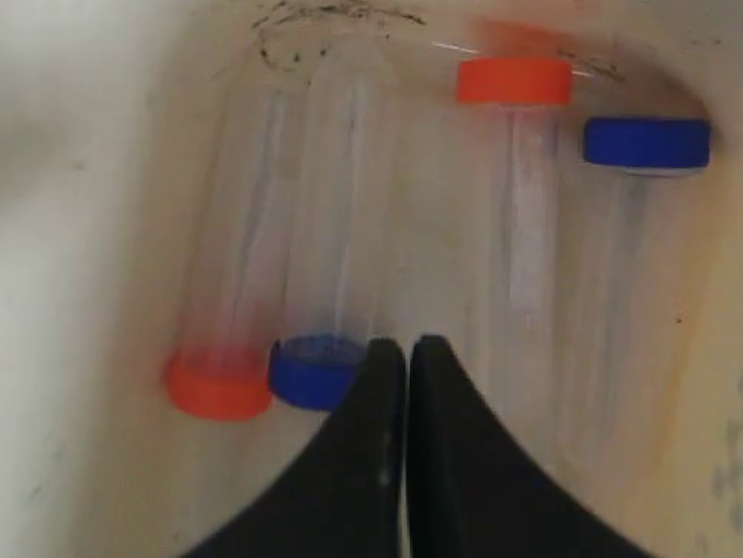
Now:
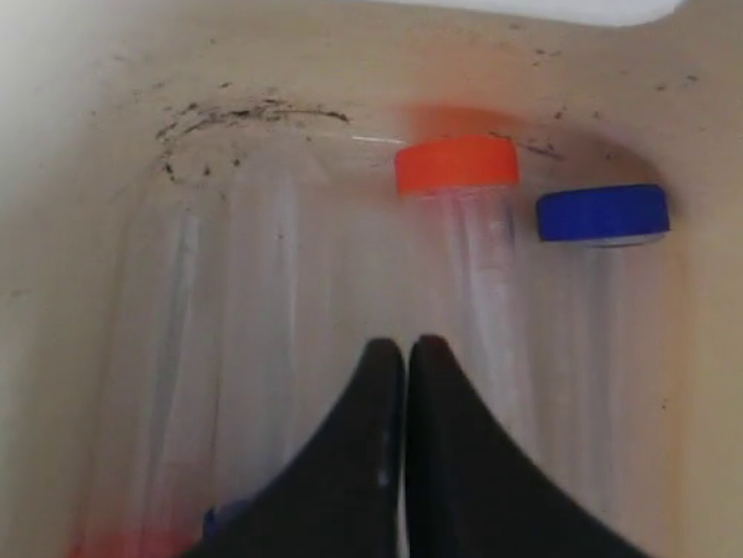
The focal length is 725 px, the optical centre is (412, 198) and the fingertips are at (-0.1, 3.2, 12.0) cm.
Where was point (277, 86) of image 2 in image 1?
out of view
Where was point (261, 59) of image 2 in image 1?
out of view
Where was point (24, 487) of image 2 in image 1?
[135, 299]
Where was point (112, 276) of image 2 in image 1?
[213, 140]
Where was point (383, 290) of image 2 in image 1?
[435, 184]
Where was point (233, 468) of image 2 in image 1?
[298, 314]
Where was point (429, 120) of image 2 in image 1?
[498, 33]
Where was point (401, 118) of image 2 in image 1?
[472, 28]
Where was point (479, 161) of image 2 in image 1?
[532, 82]
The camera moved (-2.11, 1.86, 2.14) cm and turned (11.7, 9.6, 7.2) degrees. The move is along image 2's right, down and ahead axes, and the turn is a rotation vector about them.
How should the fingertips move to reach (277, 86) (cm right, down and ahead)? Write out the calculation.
Match in image 1: out of view, so can't triangulate
Depth ~ 18.8 cm
Right of the camera = (x - centre x) * depth / focal length = (277 - 412) * 18.8 / 725 = -3.5 cm
Down from the camera = (y - centre y) * depth / focal length = (86 - 198) * 18.8 / 725 = -2.9 cm
Offset = (right, down, depth) - fingertips = (-3.5, -2.9, 18.8) - (-0.1, 3.2, 12.0) = (-3.4, -6.1, 6.8) cm
Between the fingers? no
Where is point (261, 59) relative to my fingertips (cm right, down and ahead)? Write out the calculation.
Match in image 1: out of view, so can't triangulate
Depth ~ 17.1 cm
Right of the camera = (x - centre x) * depth / focal length = (261 - 412) * 17.1 / 725 = -3.6 cm
Down from the camera = (y - centre y) * depth / focal length = (59 - 198) * 17.1 / 725 = -3.3 cm
Offset = (right, down, depth) - fingertips = (-3.6, -3.3, 17.1) - (-0.1, 3.2, 12.0) = (-3.5, -6.5, 5.1) cm
Between the fingers? no
